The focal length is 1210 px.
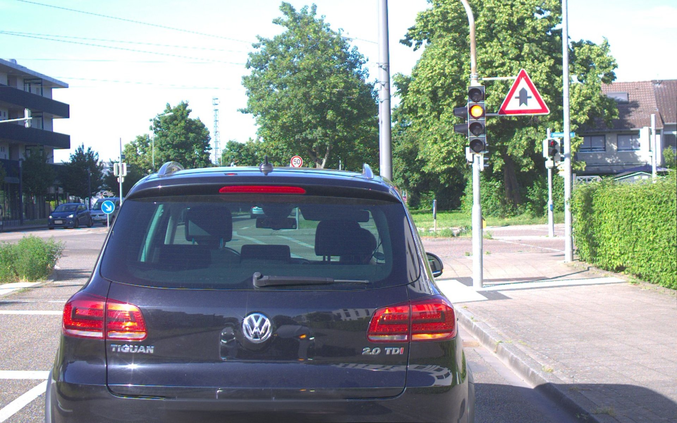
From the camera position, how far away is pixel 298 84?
6693cm

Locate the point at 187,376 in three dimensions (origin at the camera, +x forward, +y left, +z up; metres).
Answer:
(4.67, 0.58, -0.65)

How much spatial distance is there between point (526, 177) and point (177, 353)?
48.3 meters

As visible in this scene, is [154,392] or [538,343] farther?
[538,343]

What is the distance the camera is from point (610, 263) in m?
21.4

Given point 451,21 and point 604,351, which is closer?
point 604,351

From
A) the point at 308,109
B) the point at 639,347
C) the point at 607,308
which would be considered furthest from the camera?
the point at 308,109

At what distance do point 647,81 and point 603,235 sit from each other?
190 ft

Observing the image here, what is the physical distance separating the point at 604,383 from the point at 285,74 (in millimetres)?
59469

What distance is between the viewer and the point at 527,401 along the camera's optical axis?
9.46 metres

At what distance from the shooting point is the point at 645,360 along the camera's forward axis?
413 inches

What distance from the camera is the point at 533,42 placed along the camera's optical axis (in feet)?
166

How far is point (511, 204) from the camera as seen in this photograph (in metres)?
54.5

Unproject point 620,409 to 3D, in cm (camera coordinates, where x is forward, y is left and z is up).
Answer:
(824, -194, -137)

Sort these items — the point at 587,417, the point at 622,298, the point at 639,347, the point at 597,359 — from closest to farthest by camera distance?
the point at 587,417
the point at 597,359
the point at 639,347
the point at 622,298

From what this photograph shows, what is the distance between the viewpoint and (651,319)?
13815mm

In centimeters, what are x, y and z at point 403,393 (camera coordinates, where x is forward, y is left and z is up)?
(465, -26, -71)

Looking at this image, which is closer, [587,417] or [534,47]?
[587,417]

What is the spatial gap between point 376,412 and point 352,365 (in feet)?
0.66

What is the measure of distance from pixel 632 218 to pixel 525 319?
238 inches

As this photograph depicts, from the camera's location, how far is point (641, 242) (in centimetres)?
1915

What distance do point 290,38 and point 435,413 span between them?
64741 millimetres

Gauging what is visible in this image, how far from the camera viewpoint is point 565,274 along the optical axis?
71.3 feet
